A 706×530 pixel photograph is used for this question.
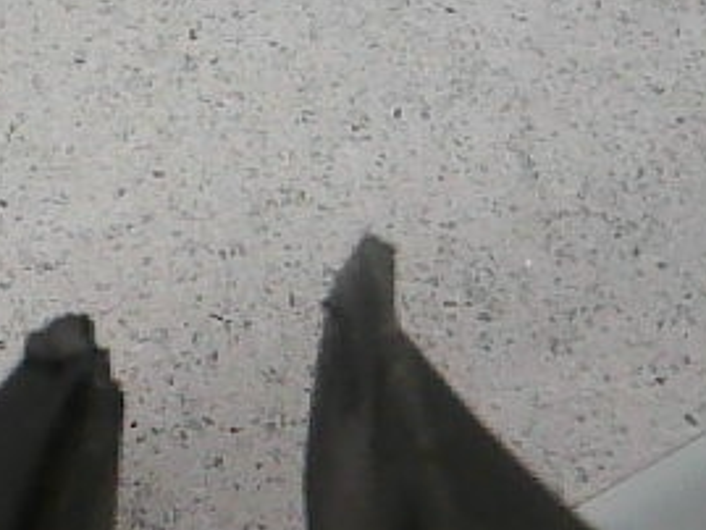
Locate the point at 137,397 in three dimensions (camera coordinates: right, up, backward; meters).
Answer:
(-0.053, -0.033, -0.322)

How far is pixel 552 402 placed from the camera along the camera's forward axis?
34.3 centimetres

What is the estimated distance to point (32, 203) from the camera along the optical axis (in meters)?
0.334

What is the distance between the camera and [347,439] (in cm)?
11.6

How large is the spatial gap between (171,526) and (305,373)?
5.0 cm

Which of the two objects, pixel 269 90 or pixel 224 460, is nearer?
pixel 224 460

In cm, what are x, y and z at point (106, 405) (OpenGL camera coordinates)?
(-2.1, -1.2, -11.2)

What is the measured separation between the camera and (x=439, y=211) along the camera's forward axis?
355 millimetres

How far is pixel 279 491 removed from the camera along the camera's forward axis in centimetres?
32.1

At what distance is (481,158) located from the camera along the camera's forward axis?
363 millimetres

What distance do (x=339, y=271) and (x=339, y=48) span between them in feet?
0.233

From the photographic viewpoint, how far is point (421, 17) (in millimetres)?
375

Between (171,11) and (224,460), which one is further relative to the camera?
(171,11)

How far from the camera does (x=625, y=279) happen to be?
358 millimetres

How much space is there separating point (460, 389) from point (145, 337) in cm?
8.2

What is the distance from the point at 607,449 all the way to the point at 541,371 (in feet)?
0.081

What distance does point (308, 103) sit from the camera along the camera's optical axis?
35.8 centimetres

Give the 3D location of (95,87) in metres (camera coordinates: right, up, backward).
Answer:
(-0.071, 0.048, -0.348)

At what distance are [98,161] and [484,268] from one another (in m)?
0.108

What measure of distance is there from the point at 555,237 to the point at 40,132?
0.143 m
